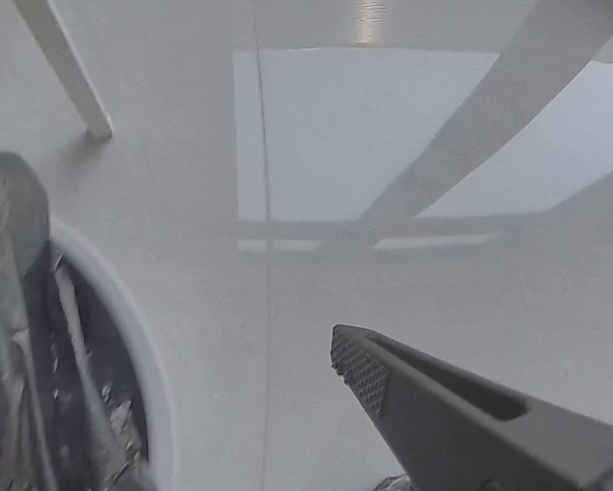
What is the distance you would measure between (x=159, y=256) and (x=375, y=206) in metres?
0.23

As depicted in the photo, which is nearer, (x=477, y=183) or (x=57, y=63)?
(x=57, y=63)

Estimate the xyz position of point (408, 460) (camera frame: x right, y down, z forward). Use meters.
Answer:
(0.024, 0.046, 0.088)

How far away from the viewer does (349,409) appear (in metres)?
0.39

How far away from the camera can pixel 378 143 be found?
0.46m

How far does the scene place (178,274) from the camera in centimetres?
38.7

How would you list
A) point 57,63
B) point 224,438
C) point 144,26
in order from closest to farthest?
point 57,63 → point 224,438 → point 144,26

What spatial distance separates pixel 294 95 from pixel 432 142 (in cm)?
17.2

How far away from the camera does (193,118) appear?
1.403ft

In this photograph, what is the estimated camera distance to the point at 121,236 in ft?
1.25

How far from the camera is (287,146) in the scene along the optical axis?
442 mm

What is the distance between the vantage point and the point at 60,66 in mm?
266

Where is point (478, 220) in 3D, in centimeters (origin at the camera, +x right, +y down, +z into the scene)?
(19.4, -2.1, 46.2)

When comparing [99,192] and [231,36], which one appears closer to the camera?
[99,192]

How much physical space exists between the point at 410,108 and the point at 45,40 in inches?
16.32

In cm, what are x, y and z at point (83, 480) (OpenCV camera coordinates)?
(-7.1, 9.3, 12.5)

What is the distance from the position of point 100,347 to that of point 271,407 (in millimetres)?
266

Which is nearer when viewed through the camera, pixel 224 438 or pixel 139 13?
pixel 224 438

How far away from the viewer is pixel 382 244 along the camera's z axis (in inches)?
17.09

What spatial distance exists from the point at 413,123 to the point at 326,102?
0.11 metres

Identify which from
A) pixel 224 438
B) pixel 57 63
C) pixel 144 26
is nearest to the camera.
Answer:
pixel 57 63

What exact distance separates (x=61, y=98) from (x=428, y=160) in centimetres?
45.7

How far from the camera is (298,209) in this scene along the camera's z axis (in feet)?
1.40
